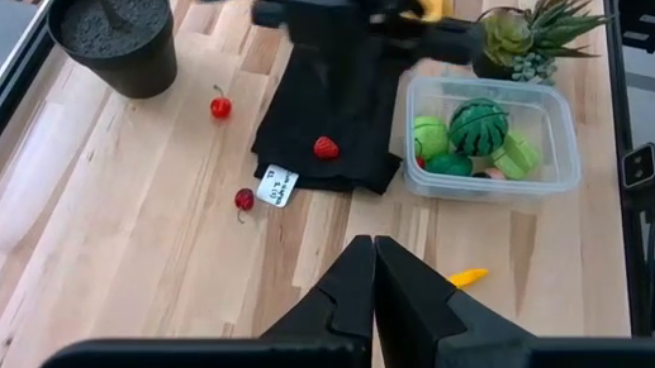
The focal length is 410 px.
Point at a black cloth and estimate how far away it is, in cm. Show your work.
Location: (307, 116)
Edge pixels: (266, 113), (391, 127)
Size in the image = sqrt((391 - 266)^2 + (127 - 113)^2) = 126 px
Physical size: about 15.0 cm
Depth = focal length * physical size / size in the image = 410 * 15.0 / 126 = 48.8 cm
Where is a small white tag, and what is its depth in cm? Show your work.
Location: (276, 187)
Edge pixels: (270, 202), (283, 169)
Size in the image = sqrt((283 - 270)^2 + (202 - 169)^2) = 35 px
Physical size: about 4.0 cm
Depth = focal length * physical size / size in the image = 410 * 4.0 / 35 = 46.9 cm
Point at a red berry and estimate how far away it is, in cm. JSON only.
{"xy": [327, 151], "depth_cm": 46.4}
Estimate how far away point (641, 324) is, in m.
0.43
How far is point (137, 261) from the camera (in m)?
0.42
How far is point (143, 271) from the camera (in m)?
0.42
